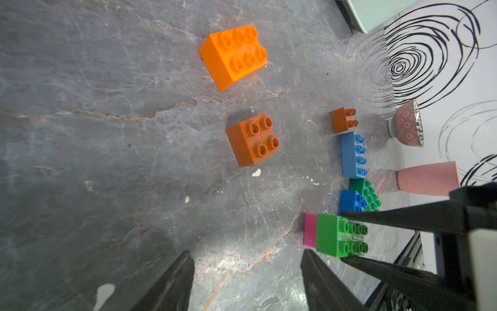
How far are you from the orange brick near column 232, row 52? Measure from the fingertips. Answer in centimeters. approximately 12.7 centimetres
